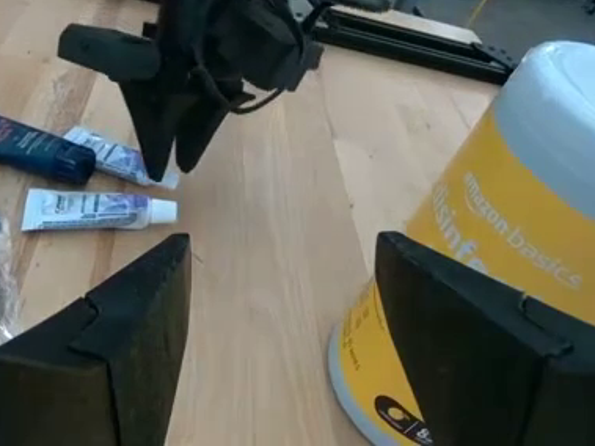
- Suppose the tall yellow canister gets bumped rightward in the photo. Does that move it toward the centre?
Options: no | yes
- no
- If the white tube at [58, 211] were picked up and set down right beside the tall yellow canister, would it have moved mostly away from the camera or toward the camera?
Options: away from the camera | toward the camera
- toward the camera
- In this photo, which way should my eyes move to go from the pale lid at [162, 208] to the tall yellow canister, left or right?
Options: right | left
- right
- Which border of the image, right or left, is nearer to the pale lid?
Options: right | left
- left
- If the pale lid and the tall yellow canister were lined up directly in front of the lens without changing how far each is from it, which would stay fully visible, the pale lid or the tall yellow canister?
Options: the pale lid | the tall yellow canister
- the tall yellow canister
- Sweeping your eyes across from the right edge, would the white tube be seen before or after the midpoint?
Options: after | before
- after
